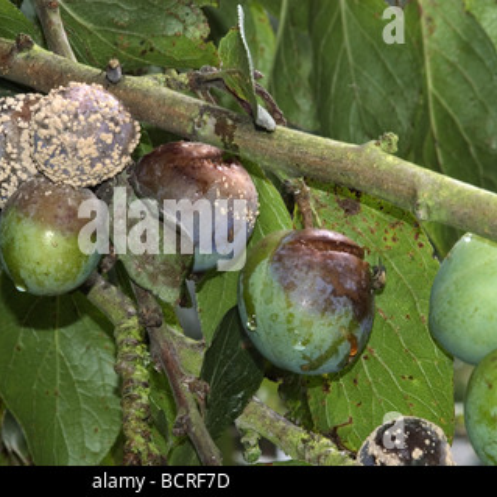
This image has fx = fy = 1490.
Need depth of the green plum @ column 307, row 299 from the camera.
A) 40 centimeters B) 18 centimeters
A) 40 centimeters
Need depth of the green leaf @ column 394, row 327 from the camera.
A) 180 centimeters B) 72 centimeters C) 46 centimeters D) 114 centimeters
C) 46 centimeters
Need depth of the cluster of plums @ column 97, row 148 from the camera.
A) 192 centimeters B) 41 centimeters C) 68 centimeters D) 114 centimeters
B) 41 centimeters
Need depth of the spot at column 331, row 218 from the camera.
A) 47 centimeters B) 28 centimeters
A) 47 centimeters
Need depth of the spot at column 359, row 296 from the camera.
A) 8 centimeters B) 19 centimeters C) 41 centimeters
C) 41 centimeters
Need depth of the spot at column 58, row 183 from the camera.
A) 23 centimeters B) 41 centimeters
B) 41 centimeters
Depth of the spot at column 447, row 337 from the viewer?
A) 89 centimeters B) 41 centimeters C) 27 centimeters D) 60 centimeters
B) 41 centimeters
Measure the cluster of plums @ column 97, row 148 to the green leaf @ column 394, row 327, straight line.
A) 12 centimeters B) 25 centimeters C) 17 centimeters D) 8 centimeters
A) 12 centimeters
